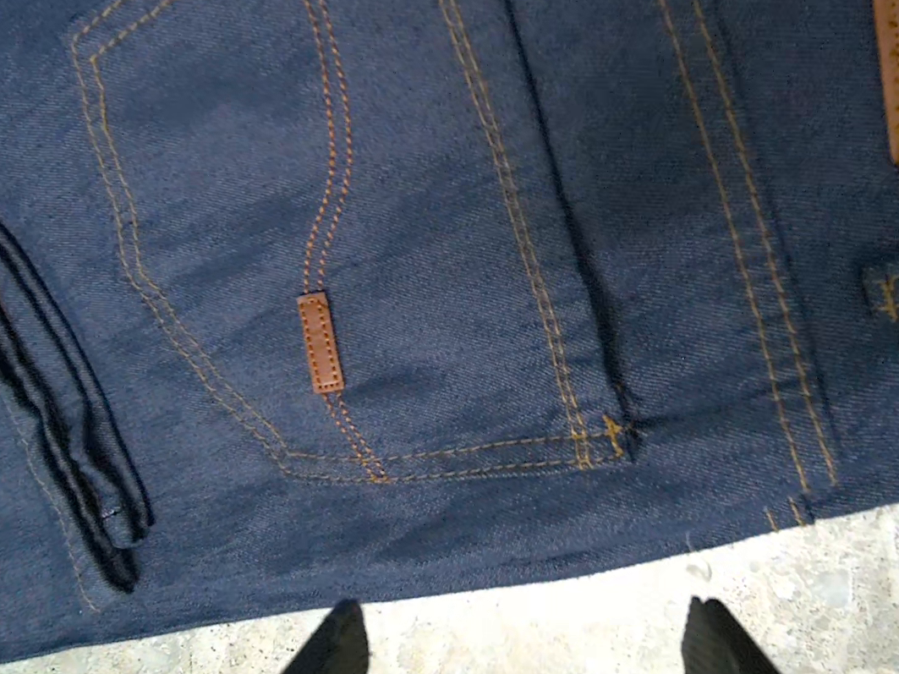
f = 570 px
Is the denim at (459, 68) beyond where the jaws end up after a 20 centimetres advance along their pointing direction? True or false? false
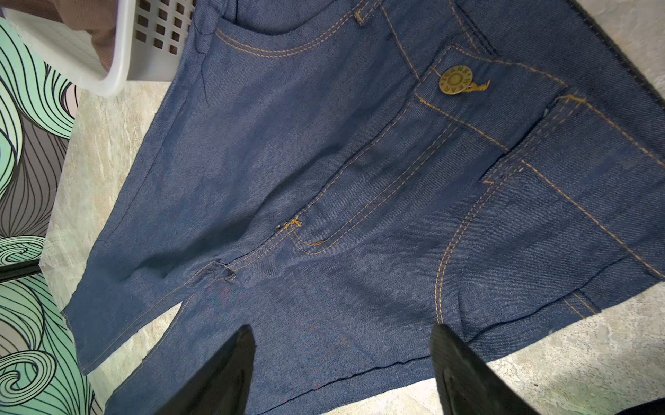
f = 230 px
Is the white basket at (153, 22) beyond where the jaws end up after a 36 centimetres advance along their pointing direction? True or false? false
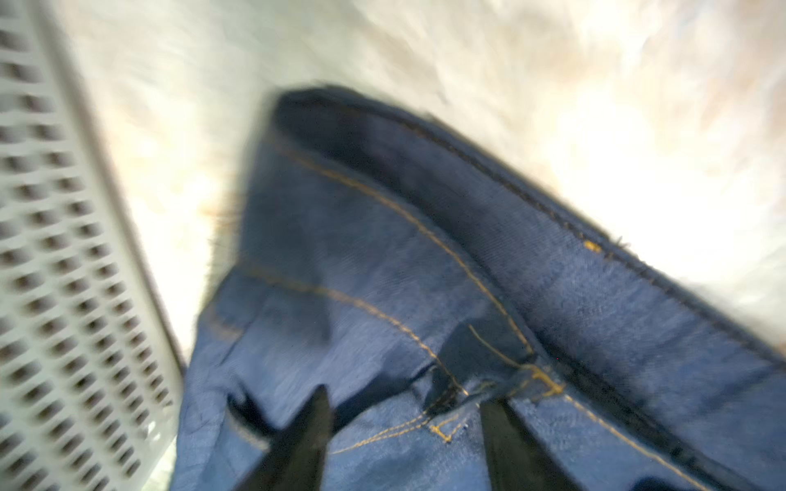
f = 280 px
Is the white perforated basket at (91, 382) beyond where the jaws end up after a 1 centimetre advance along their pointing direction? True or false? true
